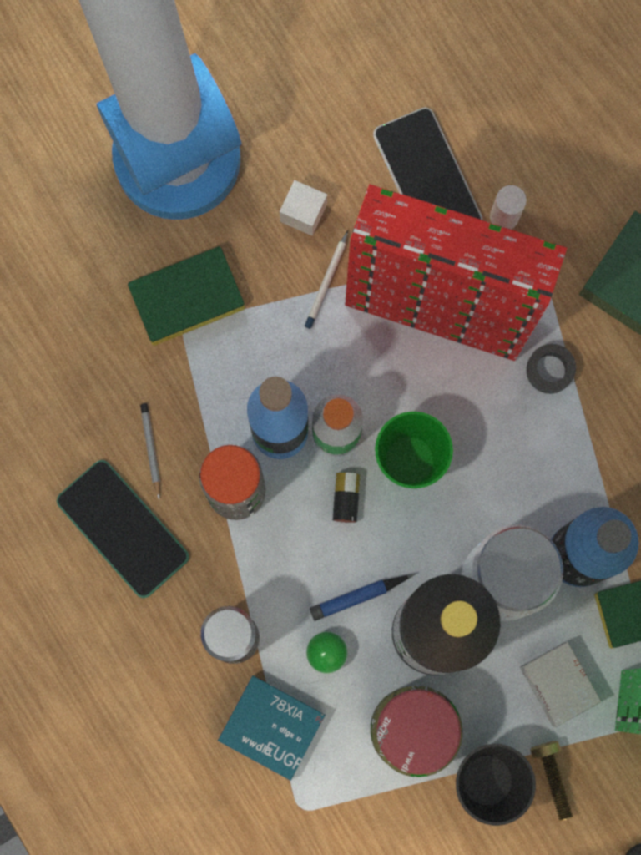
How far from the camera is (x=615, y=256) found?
1.785 meters

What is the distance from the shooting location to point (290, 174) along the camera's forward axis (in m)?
1.834

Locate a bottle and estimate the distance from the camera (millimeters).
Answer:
(596, 546), 1587 millimeters

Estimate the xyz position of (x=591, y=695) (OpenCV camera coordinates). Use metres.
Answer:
(0.275, 0.273, 1.716)

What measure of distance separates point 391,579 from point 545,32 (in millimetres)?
628

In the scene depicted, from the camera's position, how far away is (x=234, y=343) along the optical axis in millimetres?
1804

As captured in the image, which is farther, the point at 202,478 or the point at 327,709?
the point at 327,709

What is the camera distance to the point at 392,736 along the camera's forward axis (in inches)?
64.32

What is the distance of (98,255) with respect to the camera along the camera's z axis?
1819mm

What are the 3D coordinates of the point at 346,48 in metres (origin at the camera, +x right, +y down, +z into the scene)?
(0.029, -0.416, 1.857)

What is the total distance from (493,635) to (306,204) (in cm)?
53.2

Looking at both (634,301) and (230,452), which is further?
(634,301)

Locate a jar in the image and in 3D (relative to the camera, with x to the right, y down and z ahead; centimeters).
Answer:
(233, 482), at (-8.5, 5.3, 163.7)

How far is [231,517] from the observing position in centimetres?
174.2

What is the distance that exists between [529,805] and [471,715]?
0.421 feet

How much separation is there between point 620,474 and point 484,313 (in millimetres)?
263

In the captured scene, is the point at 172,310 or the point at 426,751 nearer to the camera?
the point at 426,751

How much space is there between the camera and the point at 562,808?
170.8cm

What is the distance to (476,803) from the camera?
171.9 cm
